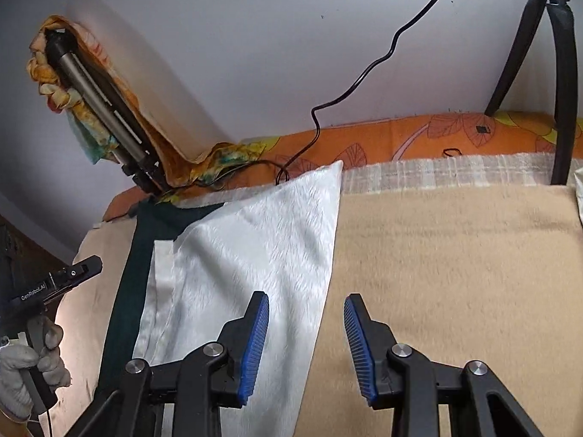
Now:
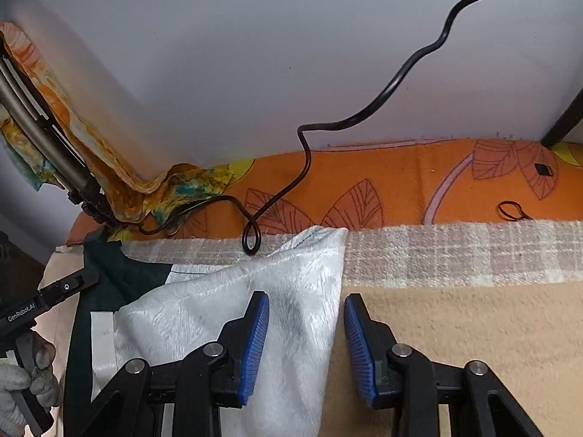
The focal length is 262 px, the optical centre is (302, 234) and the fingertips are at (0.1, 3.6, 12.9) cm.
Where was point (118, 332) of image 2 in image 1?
[178, 251]
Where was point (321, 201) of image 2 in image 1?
[327, 157]
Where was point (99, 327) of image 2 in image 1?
[162, 249]
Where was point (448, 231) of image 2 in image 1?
[405, 163]
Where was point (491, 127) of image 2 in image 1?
[444, 105]
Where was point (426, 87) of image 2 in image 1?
[395, 81]
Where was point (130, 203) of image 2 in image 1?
[176, 175]
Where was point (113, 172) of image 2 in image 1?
[170, 146]
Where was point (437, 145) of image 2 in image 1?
[405, 120]
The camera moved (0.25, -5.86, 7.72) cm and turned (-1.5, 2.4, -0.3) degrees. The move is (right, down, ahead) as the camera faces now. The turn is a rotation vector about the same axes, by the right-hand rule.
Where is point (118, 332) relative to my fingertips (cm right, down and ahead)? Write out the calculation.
Match in image 1: (178, 251)
Lens distortion: too large to triangulate
Depth by eye ≈ 13.8 cm
Right of the camera ≈ -12.7 cm
Down from the camera ≈ 6.7 cm
Offset = (right, down, depth) - fingertips = (-12.7, 6.7, 13.8) - (0.1, 3.6, 12.9) = (-12.8, 3.1, 0.9) cm
Between the fingers? no
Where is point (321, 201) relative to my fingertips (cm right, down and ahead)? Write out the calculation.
Match in image 1: (327, 157)
Lens distortion: too large to triangulate
Depth by eye ≈ 15.7 cm
Right of the camera = (x - centre x) * depth / focal length = (321 - 302) * 15.7 / 262 = 1.1 cm
Down from the camera = (y - centre y) * depth / focal length = (201 - 234) * 15.7 / 262 = -2.0 cm
Offset = (right, down, depth) - fingertips = (1.1, -2.0, 15.7) - (0.1, 3.6, 12.9) = (1.0, -5.6, 2.8) cm
Between the fingers? no
